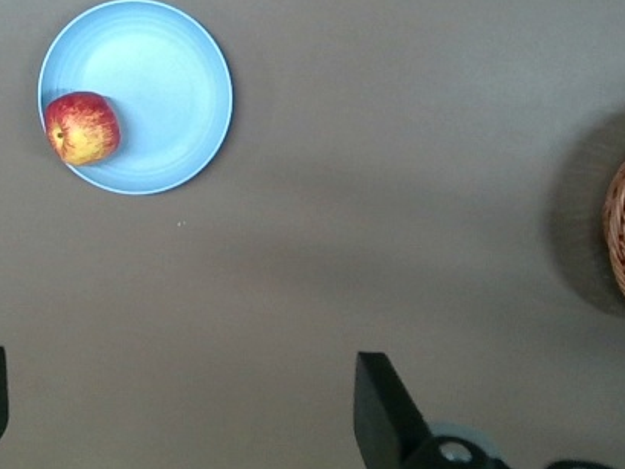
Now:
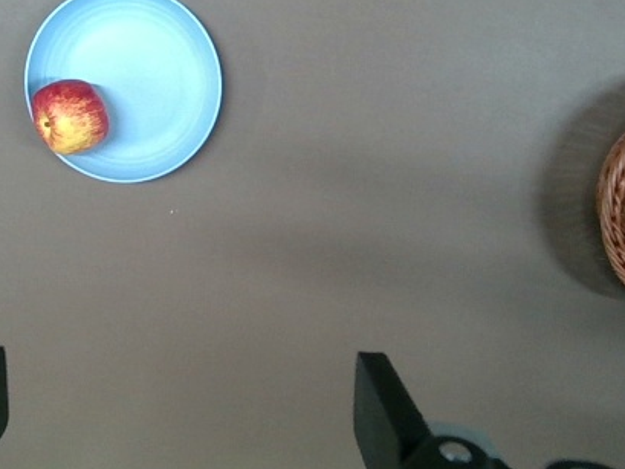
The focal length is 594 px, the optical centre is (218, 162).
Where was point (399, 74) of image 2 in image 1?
[408, 92]
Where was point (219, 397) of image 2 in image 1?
[223, 411]
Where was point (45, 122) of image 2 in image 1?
[57, 133]
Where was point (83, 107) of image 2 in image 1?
[96, 119]
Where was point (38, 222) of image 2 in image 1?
[47, 232]
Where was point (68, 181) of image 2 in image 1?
[77, 191]
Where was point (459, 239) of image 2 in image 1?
[464, 256]
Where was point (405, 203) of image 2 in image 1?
[412, 220]
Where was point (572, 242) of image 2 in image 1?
[576, 261]
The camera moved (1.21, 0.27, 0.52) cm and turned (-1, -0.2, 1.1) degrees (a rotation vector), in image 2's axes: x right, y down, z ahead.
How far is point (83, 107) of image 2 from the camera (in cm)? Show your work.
Same point in image 1: (96, 119)
Lens distortion: small
Without the rotation = (96, 119) rotated by (1, 0.2, -1.1) degrees = (97, 111)
Shift in x = 97 - 83 = 14 px
Pixels from centre = 97 - 218 = -121 px
Depth = (focal length · move right - pixels from centre · move ahead) / shift = (594 · 1.21 - (-121) · 0.52) / 14 = (718.74 - (-62.92)) / 14 = 781.66 / 14 = 55.8 cm
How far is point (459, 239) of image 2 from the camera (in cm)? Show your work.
Same point in image 1: (464, 256)
Lens distortion: small
Without the rotation = (464, 256) rotated by (1, 0.2, -1.1) degrees = (467, 241)
Shift in x = 467 - 459 = 8 px, too small to triangulate
Depth ≈ 63.3 cm
